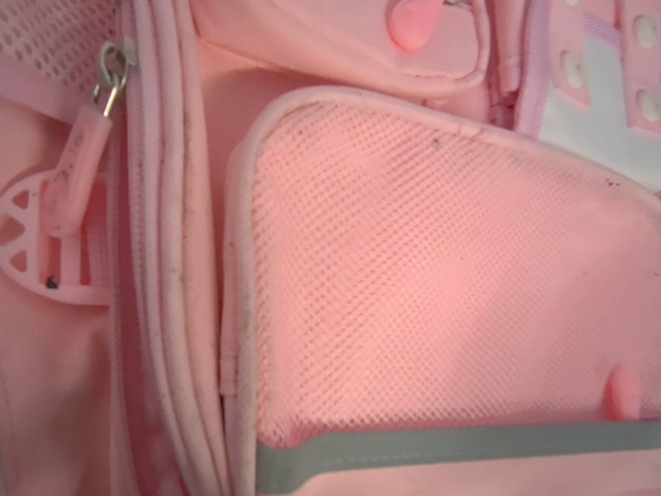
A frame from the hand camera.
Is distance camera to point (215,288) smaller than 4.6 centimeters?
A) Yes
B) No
B
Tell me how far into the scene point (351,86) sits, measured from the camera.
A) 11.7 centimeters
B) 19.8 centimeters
A
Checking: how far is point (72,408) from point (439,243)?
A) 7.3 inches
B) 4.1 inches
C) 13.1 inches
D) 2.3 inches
B
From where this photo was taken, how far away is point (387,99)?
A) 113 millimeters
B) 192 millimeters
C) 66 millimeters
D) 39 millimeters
A
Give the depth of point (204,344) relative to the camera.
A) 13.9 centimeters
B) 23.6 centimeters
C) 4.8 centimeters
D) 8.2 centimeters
D
